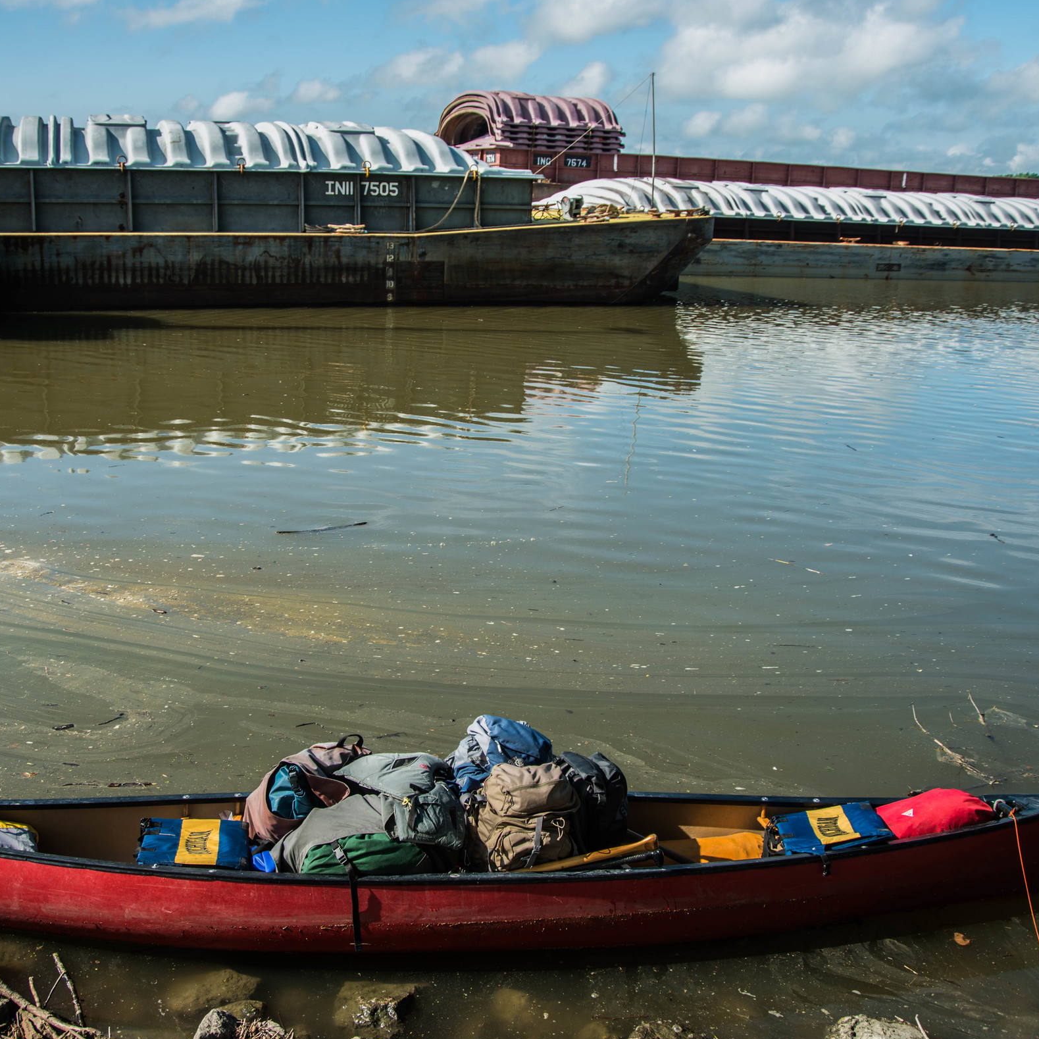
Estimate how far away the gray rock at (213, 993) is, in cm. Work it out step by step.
Edge pixels: (166, 998), (259, 980)
Actual span ≈ 38.2 cm
Apparent span = √((259 - 166)² + (998 - 980)²) = 95 px
Focal length ≈ 930 px
Distance = focal length · actual span / apparent span = 930 · 38.2 / 95 = 374.0 cm
